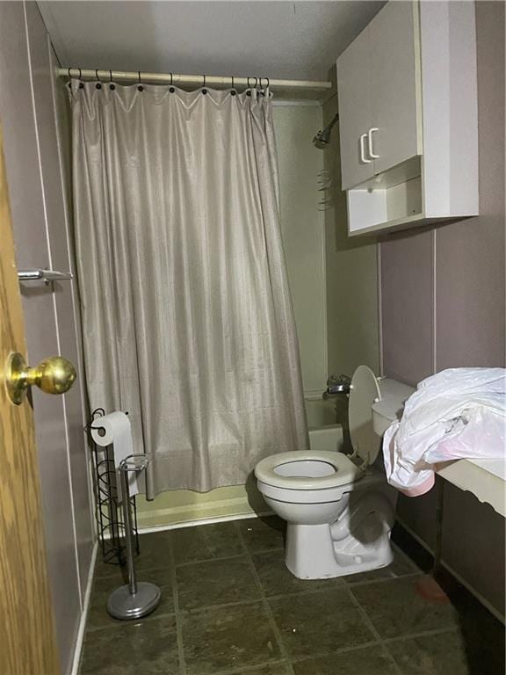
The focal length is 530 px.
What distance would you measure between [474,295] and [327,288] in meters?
1.38

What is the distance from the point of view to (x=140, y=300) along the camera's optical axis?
7.95 ft

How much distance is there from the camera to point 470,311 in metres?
1.80

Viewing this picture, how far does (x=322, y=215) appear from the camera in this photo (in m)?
3.05

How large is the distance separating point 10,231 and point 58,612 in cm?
120

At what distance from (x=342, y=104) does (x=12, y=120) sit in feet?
4.41

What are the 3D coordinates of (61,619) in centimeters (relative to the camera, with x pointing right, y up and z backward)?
(-56, -83, -157)

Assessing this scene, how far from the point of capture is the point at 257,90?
250 cm

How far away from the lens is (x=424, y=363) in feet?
6.97

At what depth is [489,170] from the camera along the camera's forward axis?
1656 mm

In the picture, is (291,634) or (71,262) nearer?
(291,634)

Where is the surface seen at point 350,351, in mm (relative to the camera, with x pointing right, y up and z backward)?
(521, -73, -2855)

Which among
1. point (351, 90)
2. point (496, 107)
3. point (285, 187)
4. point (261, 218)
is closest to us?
point (496, 107)

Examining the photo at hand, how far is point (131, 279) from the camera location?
2.43m

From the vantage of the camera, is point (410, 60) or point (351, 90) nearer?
point (410, 60)

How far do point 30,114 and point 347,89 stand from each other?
4.00 ft

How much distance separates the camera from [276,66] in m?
2.53

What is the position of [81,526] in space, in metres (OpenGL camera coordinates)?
(-0.67, -0.74, -2.07)

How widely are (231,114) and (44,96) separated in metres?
0.88

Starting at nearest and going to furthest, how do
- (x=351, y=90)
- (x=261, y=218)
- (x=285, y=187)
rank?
(x=351, y=90), (x=261, y=218), (x=285, y=187)

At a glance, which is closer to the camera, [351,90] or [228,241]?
[351,90]

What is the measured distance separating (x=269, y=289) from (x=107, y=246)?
2.52 feet

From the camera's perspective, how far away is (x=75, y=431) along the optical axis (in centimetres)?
212
